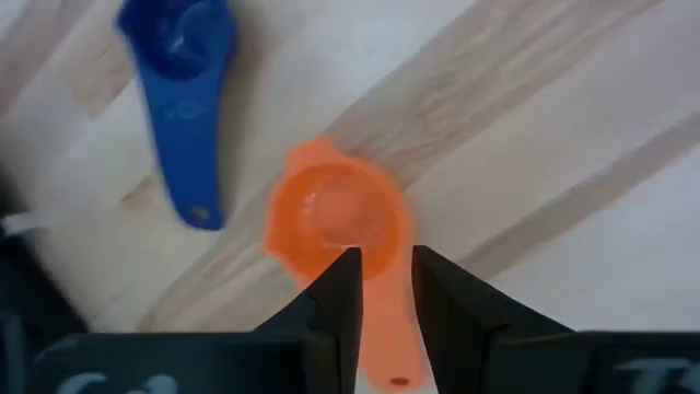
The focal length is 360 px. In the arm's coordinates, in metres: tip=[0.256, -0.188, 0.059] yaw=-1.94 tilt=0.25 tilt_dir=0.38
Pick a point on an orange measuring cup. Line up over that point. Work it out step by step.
Orange measuring cup: pixel (339, 209)
Where the gripper would land: (395, 227)
Error right in the picture ≈ -0.028 m
Error up in the picture ≈ 0.004 m
Picture right, in the arm's axes = (cos(yaw), sin(yaw)) = (cos(-1.94), sin(-1.94)) = (-0.361, -0.933)
Picture up, in the arm's axes = (-sin(yaw), cos(yaw)) = (0.933, -0.361)
Move = error right * picture right + error up * picture up = -0.028 * (-0.361, -0.933) + 0.004 * (0.933, -0.361) = (0.014, 0.025) m
Target = tip + move = (0.256, -0.188) + (0.014, 0.025) = (0.270, -0.163) m
Length of the move = sqrt(0.014^2 + 0.025^2) = 0.029 m
Already lined up (within 0.02 m)? 0.029 >= 0.02, so no
